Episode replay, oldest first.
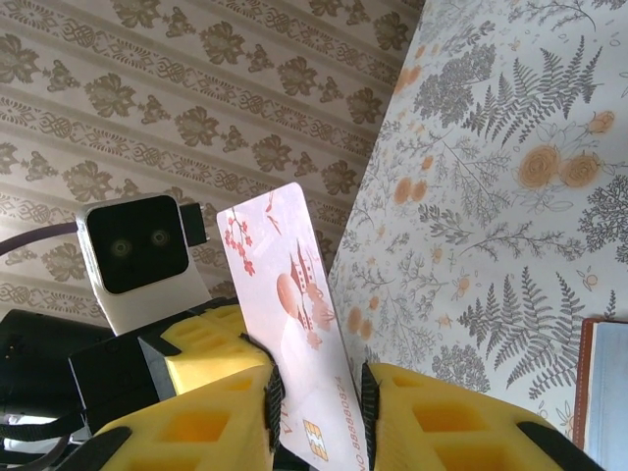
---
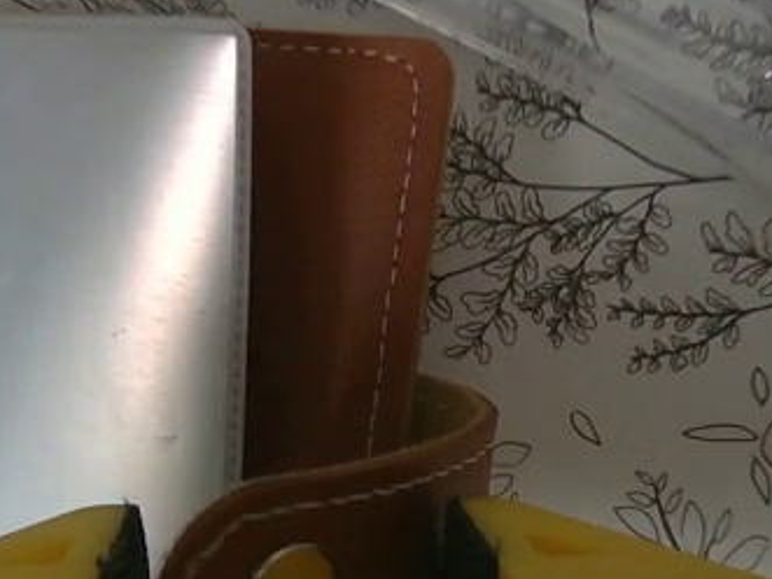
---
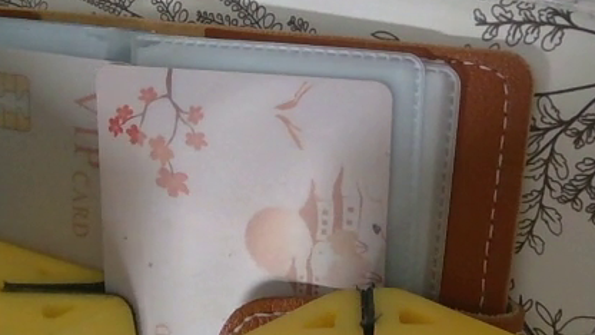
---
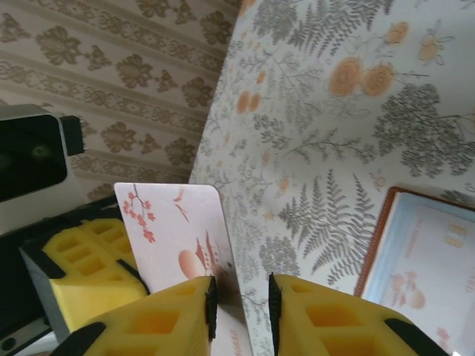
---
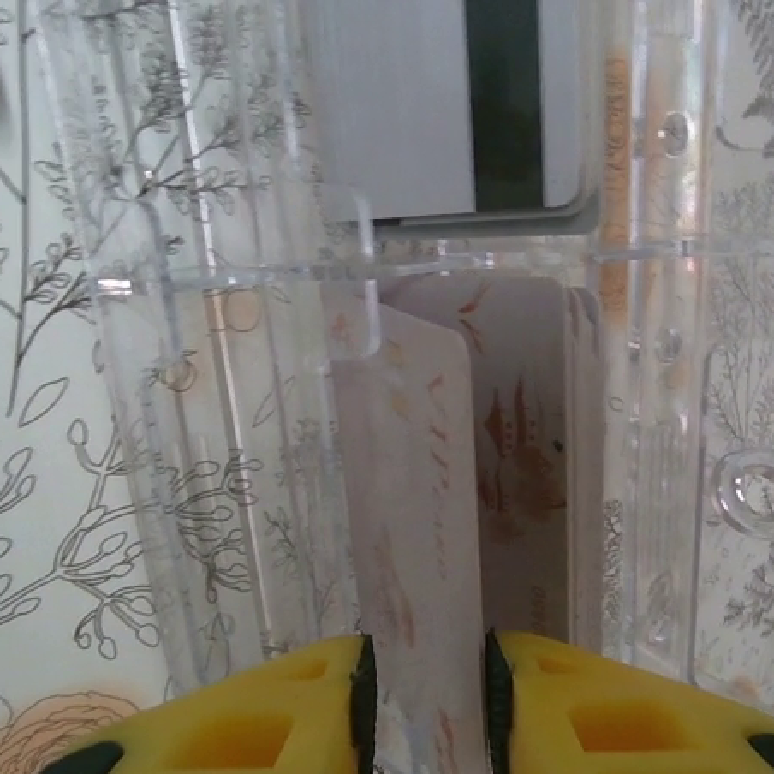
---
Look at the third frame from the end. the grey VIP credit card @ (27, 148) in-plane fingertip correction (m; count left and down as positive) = +0.069, -0.016
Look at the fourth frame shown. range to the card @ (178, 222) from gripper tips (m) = 0.030
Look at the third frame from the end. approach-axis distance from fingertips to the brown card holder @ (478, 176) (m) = 0.006
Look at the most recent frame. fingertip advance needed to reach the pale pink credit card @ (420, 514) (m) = 0.019
